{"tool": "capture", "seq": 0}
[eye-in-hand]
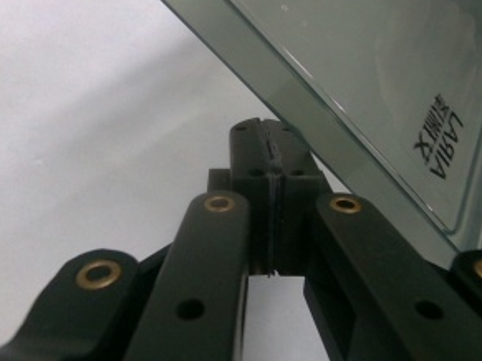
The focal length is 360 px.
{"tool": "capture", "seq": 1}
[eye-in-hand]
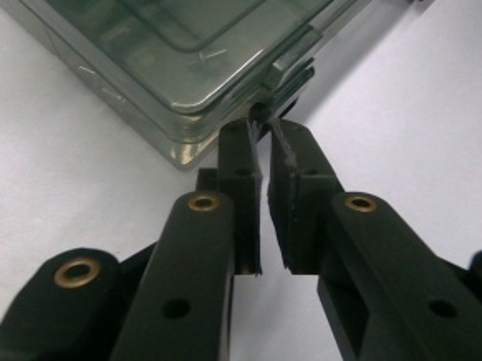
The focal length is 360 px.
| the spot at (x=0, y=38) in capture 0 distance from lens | 11.7 cm |
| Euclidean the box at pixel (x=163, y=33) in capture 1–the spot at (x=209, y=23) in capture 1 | 1.3 cm |
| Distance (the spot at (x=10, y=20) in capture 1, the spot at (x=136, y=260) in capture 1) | 12.2 cm |
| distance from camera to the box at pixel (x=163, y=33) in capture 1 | 9.6 cm |
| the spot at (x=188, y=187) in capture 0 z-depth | 11.4 cm |
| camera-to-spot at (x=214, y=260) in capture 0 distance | 6.3 cm |
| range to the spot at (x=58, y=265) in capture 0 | 9.6 cm |
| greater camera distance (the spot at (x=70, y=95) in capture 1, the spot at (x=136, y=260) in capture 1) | the spot at (x=70, y=95) in capture 1 |
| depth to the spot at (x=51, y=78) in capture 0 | 11.6 cm |
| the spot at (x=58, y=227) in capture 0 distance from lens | 10.0 cm |
